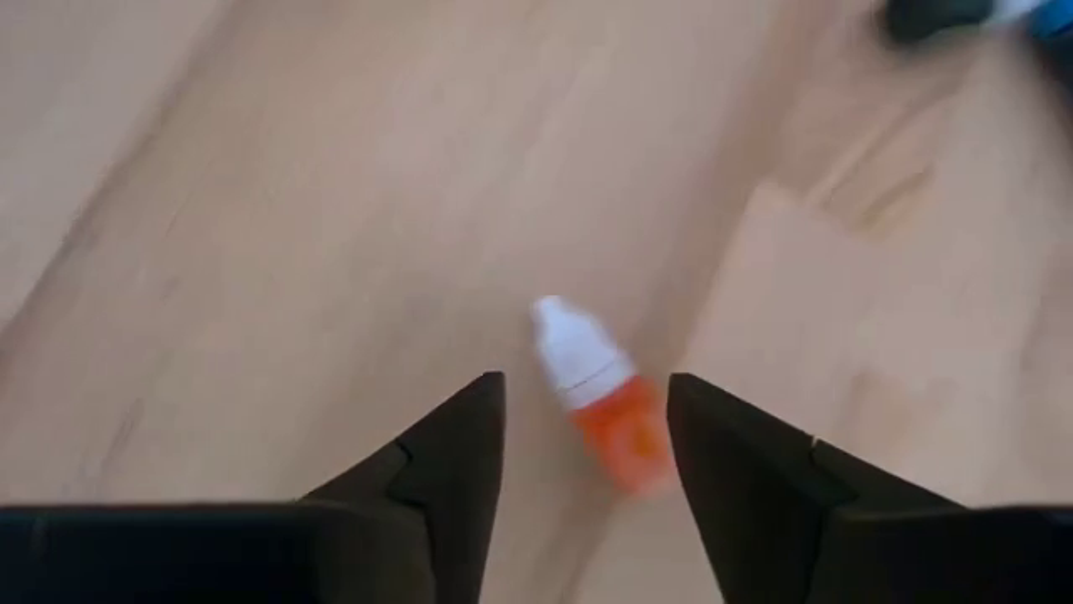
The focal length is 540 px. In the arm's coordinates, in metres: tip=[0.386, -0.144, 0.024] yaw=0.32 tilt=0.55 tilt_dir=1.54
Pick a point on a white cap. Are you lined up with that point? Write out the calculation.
White cap: at (580, 351)
Where the gripper would land: (569, 400)
Error right in the picture ≈ 0.003 m
Error up in the picture ≈ 0.012 m
Picture right, in the arm's axes = (cos(yaw), sin(yaw)) = (cos(0.32), sin(0.32)) = (0.949, 0.315)
Picture up, in the arm's axes = (-sin(yaw), cos(yaw)) = (-0.315, 0.949)
Move = error right × picture right + error up × picture up = 0.003 × (0.949, 0.315) + 0.012 × (-0.315, 0.949) = (-0.001, 0.012) m
Target = tip + move = (0.386, -0.144) + (-0.001, 0.012) = (0.385, -0.132) m
Length of the move = √((-0.001)² + 0.012²) = 0.012 m
Lined up (within 0.02 m)? 0.012 < 0.02, so yes
